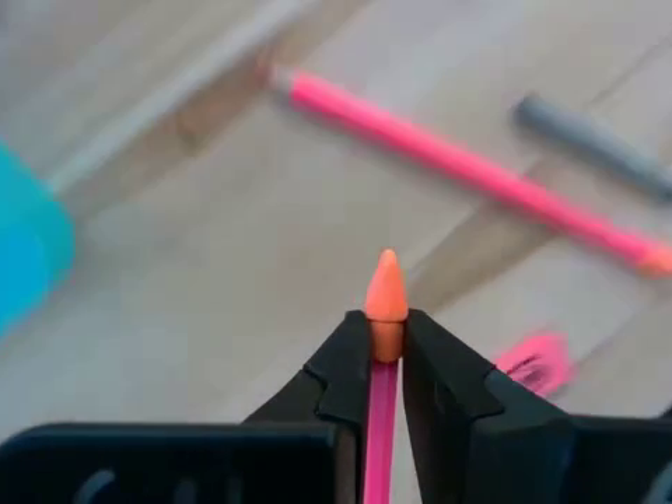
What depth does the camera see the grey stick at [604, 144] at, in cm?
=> 17.6 cm
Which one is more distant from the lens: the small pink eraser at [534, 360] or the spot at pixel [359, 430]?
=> The small pink eraser at [534, 360]
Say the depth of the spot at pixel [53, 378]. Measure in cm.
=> 15.4 cm
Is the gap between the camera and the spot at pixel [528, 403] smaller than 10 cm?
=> Yes
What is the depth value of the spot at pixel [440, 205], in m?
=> 0.168 m
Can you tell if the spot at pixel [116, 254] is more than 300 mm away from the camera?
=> No
